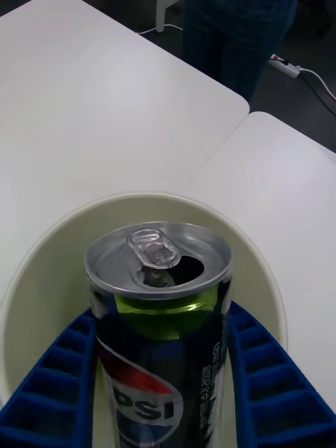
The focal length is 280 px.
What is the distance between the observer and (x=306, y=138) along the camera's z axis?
0.572m

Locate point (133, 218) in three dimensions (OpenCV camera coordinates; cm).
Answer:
(-3.1, -0.6, 25.5)

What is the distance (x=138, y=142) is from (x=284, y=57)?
1846mm

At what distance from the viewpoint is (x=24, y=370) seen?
195 mm

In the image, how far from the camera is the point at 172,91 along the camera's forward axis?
1.937 ft

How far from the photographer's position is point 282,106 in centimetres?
168.7

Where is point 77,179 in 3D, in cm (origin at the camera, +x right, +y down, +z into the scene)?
(-16.1, -8.2, 49.1)

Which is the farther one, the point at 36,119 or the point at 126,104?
the point at 126,104

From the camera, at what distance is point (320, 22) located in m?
1.986

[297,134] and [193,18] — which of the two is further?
[193,18]

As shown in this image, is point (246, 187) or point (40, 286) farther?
point (246, 187)

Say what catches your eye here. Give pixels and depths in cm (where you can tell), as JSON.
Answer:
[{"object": "green bin", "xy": [42, 280], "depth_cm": 22.9}, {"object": "can", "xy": [161, 315]}]

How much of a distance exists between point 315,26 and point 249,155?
2.152 metres

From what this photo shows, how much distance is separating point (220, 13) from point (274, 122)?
0.458m

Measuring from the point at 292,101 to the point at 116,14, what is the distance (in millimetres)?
1335

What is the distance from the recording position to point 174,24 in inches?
73.90

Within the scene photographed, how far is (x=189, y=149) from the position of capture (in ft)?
1.763

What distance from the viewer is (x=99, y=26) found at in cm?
64.7
